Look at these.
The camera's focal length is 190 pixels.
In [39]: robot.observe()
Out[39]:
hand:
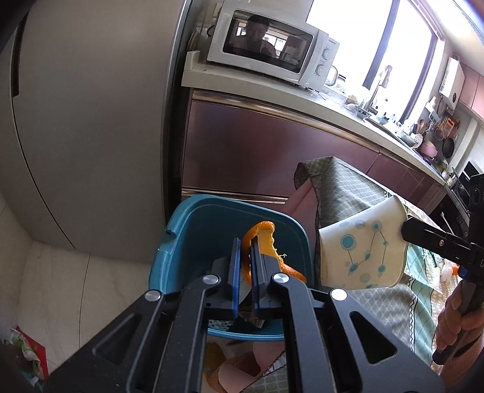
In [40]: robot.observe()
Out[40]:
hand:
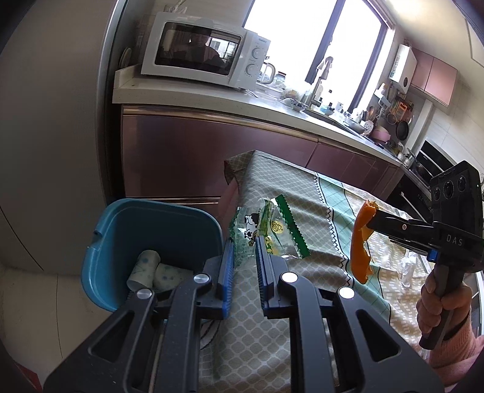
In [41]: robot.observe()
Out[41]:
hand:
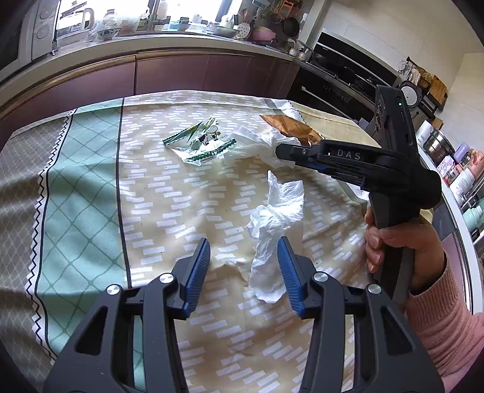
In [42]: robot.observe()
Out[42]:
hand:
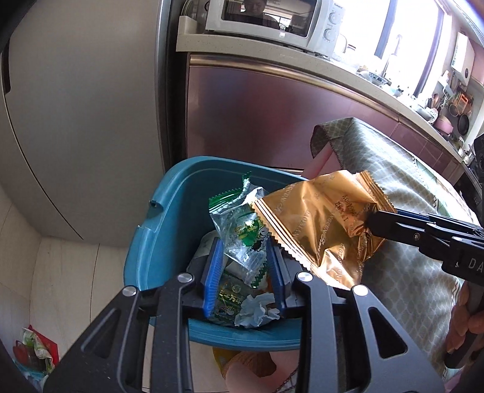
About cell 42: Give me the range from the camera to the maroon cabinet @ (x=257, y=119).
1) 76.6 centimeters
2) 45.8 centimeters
2
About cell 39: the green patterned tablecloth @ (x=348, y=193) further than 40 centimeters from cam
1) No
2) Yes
1
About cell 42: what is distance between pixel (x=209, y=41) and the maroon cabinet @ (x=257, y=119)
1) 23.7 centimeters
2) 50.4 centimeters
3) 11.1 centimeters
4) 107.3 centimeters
1
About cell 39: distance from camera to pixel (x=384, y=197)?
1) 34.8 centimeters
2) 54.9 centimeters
1
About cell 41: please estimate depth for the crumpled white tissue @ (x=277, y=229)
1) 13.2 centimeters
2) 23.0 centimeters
1
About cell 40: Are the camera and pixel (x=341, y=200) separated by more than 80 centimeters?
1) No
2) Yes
1
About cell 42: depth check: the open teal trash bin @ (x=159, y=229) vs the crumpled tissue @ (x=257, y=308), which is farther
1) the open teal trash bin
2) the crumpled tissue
2
